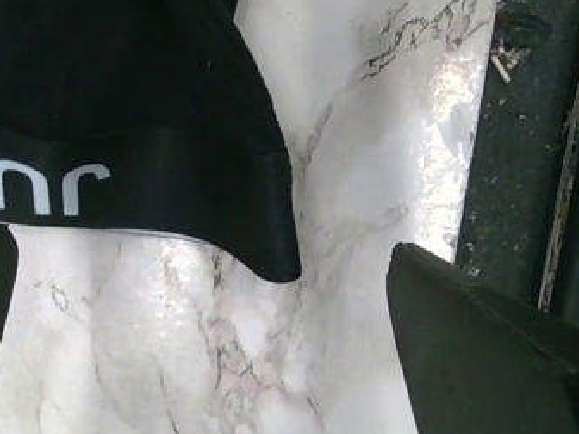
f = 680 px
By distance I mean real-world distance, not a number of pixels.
Going straight from the spot at (469,157) to the spot at (14,124) covers 126 millimetres.
The distance from the camera to the spot at (14,124) is 180 millimetres.
Going straight from the spot at (397,105) to the spot at (355,90) covers 12 millimetres.
Measured from the camera, the spot at (469,157) is 189 millimetres away.
